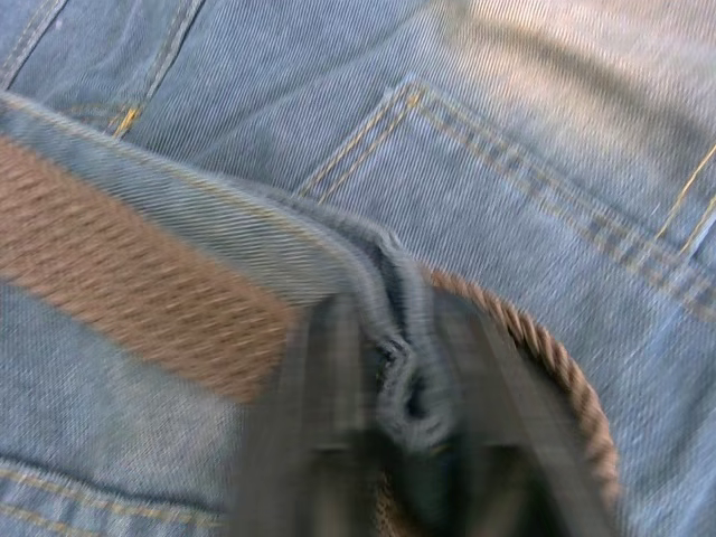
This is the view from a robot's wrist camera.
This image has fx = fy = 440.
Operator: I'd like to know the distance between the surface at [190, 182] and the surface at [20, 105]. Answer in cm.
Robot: 7.3
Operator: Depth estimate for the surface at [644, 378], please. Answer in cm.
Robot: 10.5
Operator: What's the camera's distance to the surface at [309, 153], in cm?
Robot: 14.0
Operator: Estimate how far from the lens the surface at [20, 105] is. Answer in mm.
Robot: 136
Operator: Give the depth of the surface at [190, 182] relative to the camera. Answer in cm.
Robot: 11.2
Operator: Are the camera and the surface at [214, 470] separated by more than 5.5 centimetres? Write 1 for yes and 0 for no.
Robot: 1
